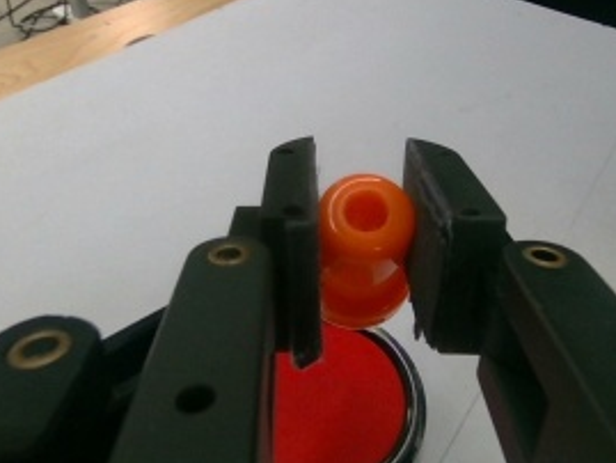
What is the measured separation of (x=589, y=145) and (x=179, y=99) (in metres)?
0.241

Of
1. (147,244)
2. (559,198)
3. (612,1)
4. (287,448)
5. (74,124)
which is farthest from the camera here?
(612,1)

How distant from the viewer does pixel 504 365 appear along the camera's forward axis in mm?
75

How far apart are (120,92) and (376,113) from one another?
0.500ft

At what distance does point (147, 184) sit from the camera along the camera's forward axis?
0.243 metres

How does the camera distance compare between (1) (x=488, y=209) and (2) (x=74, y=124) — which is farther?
(2) (x=74, y=124)

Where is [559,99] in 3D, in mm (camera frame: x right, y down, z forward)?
(163, -85, 314)

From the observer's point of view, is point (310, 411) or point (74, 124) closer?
point (310, 411)

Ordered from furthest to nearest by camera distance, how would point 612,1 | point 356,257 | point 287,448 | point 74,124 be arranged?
point 612,1, point 74,124, point 287,448, point 356,257

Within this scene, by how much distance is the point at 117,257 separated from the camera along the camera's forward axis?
0.211m

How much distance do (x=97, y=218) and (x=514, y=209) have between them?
0.197 metres

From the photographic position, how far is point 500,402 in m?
0.073

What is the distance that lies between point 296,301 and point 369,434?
91mm

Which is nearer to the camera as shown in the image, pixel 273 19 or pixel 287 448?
pixel 287 448

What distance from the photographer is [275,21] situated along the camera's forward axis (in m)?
0.373

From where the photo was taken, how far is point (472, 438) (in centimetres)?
16.4

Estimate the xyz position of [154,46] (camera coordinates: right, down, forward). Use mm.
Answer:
(-103, -124, 337)

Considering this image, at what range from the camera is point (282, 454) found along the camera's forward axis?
14.8 centimetres

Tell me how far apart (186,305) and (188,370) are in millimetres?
11

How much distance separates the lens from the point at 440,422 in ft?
0.549

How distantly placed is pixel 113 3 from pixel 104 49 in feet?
5.349

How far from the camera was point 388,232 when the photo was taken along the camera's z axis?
3.71 inches

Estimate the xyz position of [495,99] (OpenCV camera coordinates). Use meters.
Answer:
(0.120, -0.084, 0.312)
